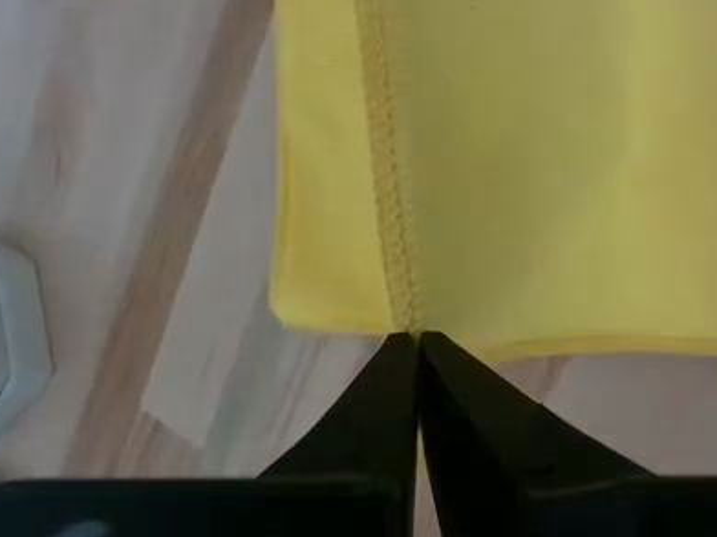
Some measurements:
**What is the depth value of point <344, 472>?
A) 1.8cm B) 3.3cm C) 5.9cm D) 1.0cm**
C

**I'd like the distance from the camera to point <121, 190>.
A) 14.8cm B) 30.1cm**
B

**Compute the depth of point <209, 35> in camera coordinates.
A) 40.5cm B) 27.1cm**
B

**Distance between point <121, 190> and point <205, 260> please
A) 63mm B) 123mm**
A

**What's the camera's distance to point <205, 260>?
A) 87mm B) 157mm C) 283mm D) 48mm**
C

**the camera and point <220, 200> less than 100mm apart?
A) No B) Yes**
A

